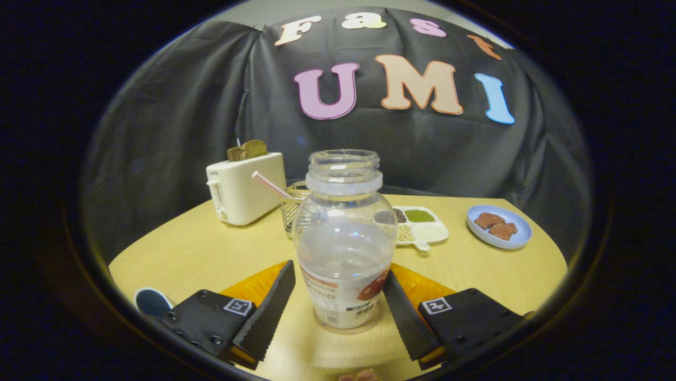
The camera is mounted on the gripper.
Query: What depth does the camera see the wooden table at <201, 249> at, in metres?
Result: 0.261 meters
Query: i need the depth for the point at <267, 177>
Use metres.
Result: 0.408 meters
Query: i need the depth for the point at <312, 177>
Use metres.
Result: 0.088 meters
